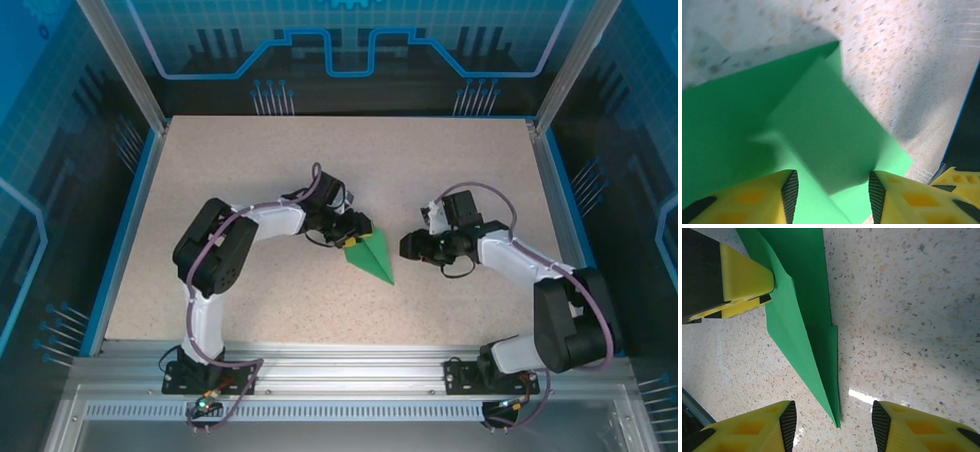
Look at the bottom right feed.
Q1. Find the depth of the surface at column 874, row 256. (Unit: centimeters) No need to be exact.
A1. 13 centimeters

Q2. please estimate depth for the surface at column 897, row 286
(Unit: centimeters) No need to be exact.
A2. 13 centimeters

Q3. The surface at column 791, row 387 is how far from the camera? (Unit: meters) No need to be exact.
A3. 0.20 meters

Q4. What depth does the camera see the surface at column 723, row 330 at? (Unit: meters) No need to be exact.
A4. 0.29 meters

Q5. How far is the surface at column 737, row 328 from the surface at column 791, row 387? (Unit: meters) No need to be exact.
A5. 0.13 meters

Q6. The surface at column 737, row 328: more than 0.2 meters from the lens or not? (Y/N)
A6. Y

